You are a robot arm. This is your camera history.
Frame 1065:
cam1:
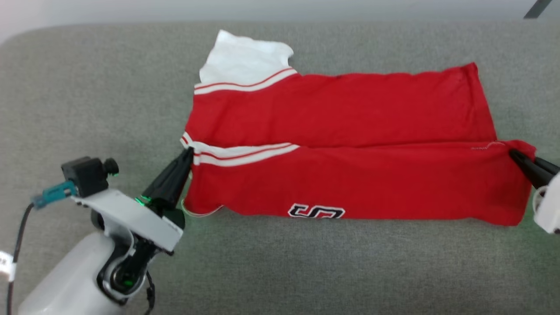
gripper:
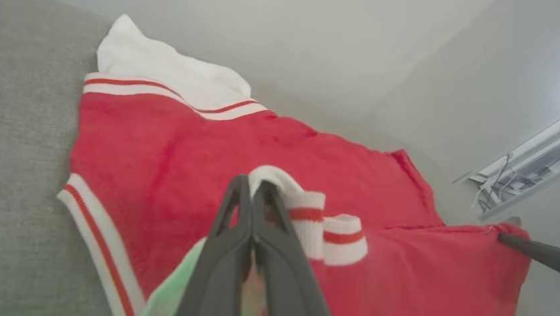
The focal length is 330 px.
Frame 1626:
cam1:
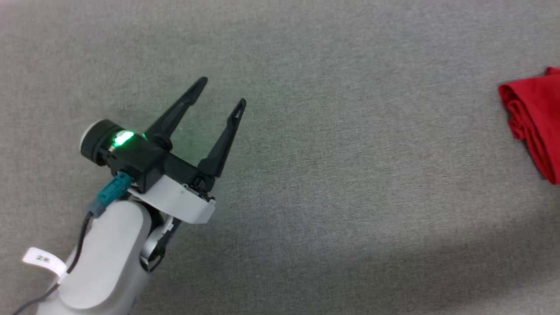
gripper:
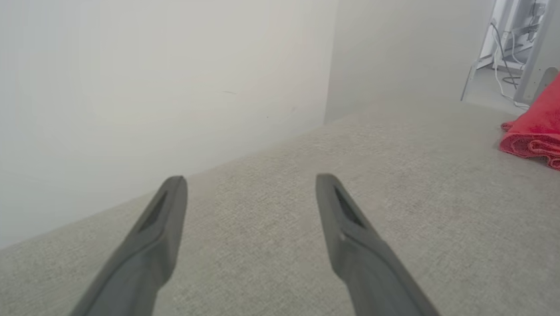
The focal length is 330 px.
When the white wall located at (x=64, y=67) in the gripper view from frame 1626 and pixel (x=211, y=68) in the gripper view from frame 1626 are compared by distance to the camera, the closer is the white wall located at (x=64, y=67) in the gripper view from frame 1626.
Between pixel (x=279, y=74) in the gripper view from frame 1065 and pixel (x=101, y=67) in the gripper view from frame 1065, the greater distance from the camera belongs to pixel (x=279, y=74) in the gripper view from frame 1065.
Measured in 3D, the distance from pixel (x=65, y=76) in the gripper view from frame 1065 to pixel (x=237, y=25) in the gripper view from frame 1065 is 32.8 cm.
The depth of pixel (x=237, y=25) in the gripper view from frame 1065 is 48.4 cm.
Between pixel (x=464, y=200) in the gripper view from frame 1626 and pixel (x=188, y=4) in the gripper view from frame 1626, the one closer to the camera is pixel (x=464, y=200) in the gripper view from frame 1626.
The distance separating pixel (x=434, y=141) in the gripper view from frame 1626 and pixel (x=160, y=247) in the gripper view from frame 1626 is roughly 38.7 cm.
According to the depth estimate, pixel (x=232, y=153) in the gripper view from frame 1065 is 24.7 cm from the camera.
